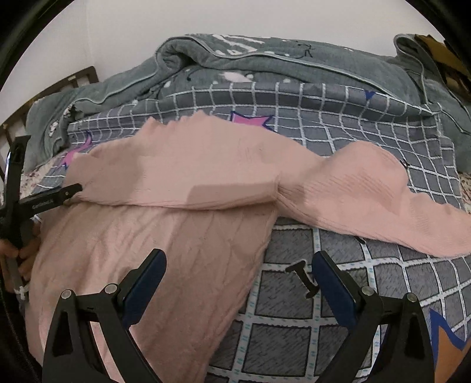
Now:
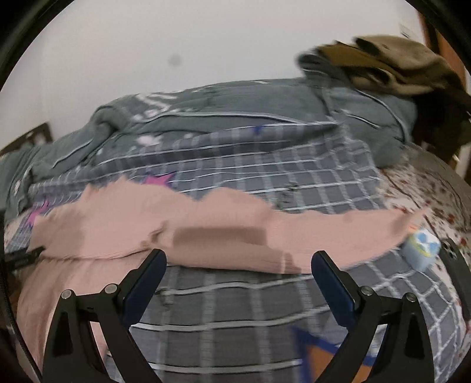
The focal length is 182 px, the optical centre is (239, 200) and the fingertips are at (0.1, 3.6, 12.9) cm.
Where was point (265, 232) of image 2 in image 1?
[400, 204]
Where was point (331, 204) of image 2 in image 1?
[431, 191]
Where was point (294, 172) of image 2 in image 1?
[401, 149]
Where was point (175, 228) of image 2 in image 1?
[297, 179]
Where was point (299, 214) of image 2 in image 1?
[416, 194]
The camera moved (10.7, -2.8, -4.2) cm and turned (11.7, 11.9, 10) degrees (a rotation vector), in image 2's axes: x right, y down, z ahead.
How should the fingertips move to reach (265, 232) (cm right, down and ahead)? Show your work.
Same point in image 1: (400, 204)
Lens distortion: too large to triangulate
Depth by eye ≈ 20.0 cm
Right of the camera = (x − centre x) × depth / focal length = (265 − 239) × 20.0 / 182 = 2.9 cm
Down from the camera = (y − centre y) × depth / focal length = (232 − 200) × 20.0 / 182 = 3.5 cm
From the fingertips = (right, down, depth) − fingertips = (2.9, 3.5, 20.0) − (0.1, 3.6, 12.9) = (2.8, -0.1, 7.1) cm
Between the fingers? no
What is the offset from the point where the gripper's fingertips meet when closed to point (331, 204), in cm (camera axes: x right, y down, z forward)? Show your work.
Same point in image 1: (431, 191)
Lens distortion: too large to triangulate
Depth by eye ≈ 25.4 cm
Right of the camera ≈ 14.1 cm
Down from the camera ≈ 0.5 cm
From the fingertips = (right, down, depth) − fingertips = (14.1, 0.5, 25.4) − (0.1, 3.6, 12.9) = (14.0, -3.1, 12.5) cm
Between the fingers? no
